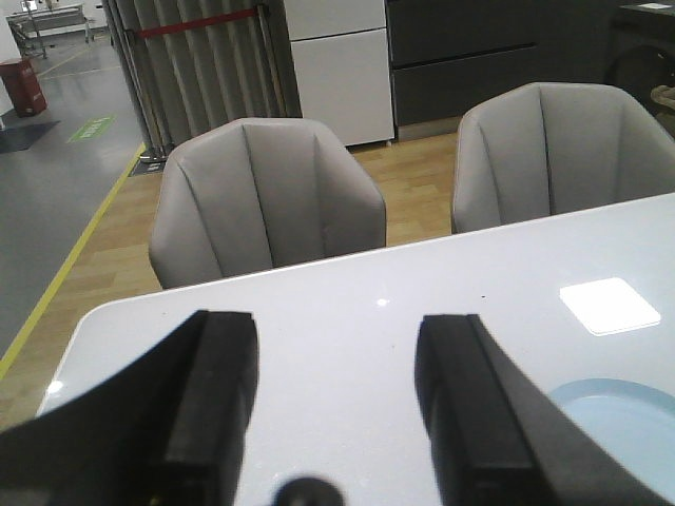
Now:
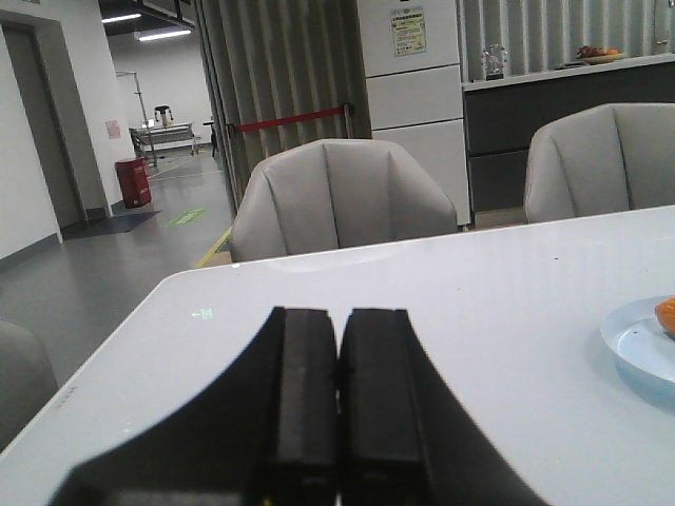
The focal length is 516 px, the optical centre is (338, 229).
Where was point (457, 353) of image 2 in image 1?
[395, 455]
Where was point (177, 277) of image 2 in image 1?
[97, 315]
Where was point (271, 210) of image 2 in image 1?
[192, 208]
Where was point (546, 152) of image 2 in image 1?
[474, 141]
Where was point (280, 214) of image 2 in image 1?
[201, 210]
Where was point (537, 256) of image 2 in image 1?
[465, 292]
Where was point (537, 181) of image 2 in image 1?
[464, 178]
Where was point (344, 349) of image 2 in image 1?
on the gripper
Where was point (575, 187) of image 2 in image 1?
[499, 178]
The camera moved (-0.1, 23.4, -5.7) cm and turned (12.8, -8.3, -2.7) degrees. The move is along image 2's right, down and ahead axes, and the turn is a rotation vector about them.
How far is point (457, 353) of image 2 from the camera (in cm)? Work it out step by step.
Match in image 1: (395, 455)
Lens distortion: small
With the camera's turn undone = (395, 455) rotated by (-12.8, 8.3, 2.7) degrees = (471, 625)
Disparity in y = 625 − 353 = 272 px
Pixels from centre = 625 − 229 = 396 px
Depth = (focal length × move down − pixels from centre × move ahead) / disparity = (516 × 23.4 − 396 × (-5.7)) / 272 = (12074.4 − (-2257.2)) / 272 = 14331.6 / 272 = 52.7 cm
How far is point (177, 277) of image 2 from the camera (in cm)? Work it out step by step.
Match in image 1: (97, 315)
Lens distortion: small
With the camera's turn undone = (97, 315) rotated by (-12.8, 8.3, 2.7) degrees = (165, 421)
Disparity in y = 421 − 277 = 144 px
Pixels from centre = 421 − 229 = 192 px
Depth = (focal length × move down − pixels from centre × move ahead) / disparity = (516 × 23.4 − 192 × (-5.7)) / 144 = (12074.4 − (-1094.4)) / 144 = 13168.8 / 144 = 91.4 cm
